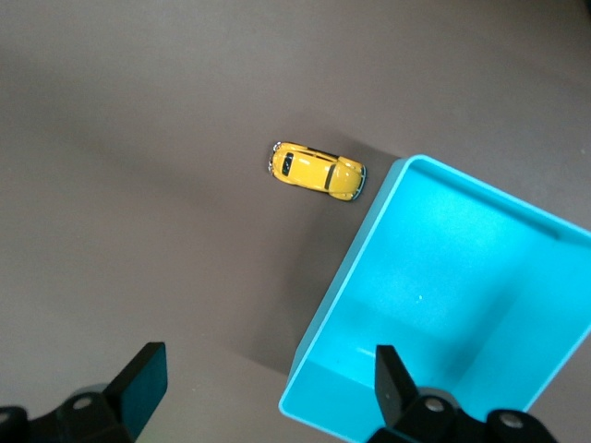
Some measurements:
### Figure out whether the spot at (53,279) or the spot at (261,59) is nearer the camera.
Should be the spot at (261,59).

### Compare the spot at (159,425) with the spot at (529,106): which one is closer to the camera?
The spot at (529,106) sits closer.

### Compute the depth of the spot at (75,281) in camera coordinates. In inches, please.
It's about 19.6 inches away.

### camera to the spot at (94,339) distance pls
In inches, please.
Close to 20.4 inches.

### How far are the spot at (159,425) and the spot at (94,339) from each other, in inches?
Estimated: 6.7 inches.

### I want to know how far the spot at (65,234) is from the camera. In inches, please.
That's 18.9 inches.

